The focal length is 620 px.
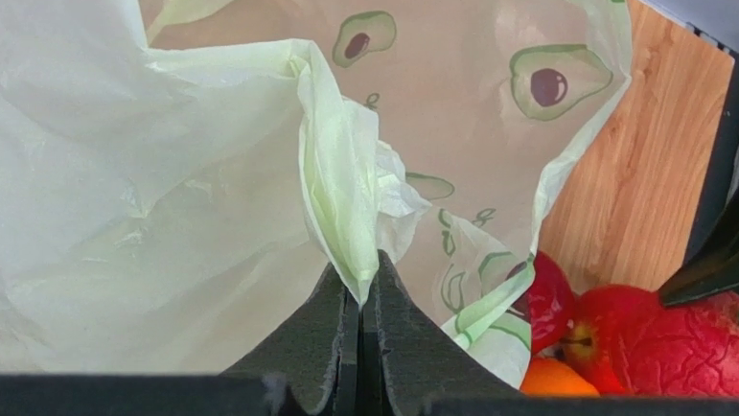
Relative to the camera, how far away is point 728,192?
1.910 ft

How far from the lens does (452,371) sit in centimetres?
8.1

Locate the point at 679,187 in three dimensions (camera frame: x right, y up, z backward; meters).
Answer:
(0.275, 0.018, -0.553)

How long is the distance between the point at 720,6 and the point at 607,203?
30.4 cm

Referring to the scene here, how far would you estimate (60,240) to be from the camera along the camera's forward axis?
17.2 cm

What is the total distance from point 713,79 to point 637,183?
0.531 feet

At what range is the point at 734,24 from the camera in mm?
667

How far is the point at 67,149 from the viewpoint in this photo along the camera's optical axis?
0.536 feet

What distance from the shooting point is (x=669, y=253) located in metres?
0.528

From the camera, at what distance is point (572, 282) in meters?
0.495

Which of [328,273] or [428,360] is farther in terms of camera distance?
[328,273]

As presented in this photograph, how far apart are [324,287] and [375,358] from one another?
0.033m

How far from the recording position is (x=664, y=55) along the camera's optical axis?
0.600 m

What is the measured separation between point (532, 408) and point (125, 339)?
0.535 feet

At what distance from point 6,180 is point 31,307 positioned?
36 mm

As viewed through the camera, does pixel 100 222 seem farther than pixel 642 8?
No

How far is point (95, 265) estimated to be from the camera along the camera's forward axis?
6.82 inches

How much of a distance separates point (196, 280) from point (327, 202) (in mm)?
65

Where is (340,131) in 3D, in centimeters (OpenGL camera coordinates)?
(-0.6, 1.5, -12.3)

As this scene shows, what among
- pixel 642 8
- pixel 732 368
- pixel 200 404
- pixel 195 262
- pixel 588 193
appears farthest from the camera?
pixel 642 8

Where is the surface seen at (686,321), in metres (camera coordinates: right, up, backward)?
(0.143, -0.051, -0.283)

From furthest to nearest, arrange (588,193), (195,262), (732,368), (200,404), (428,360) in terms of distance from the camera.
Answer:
(588,193) → (732,368) → (195,262) → (428,360) → (200,404)

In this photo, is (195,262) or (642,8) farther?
(642,8)
